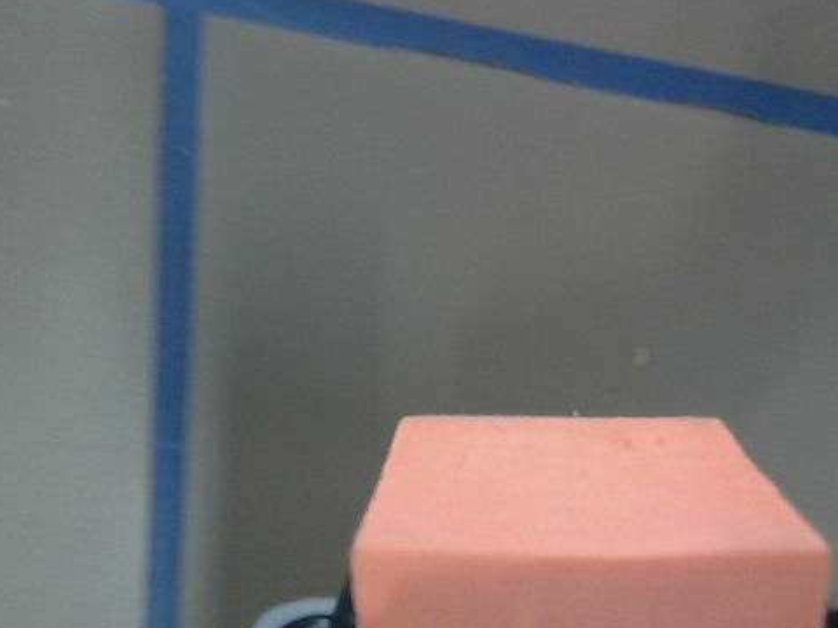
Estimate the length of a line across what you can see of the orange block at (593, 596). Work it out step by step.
Real span ≈ 6.0 cm
Opposite edges: (355, 596), (826, 596)
Span in the image = 826 − 355 = 471 px
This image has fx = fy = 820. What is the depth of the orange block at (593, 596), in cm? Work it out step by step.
Depth = focal length × real span ÷ span in the image = 820 × 6.0 ÷ 471 = 10.4 cm
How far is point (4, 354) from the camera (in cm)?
21.2
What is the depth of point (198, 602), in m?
0.230
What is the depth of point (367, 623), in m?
0.105
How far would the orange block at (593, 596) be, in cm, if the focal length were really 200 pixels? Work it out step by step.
Depth = focal length × real span ÷ span in the image = 200 × 6.0 ÷ 471 = 2.5 cm
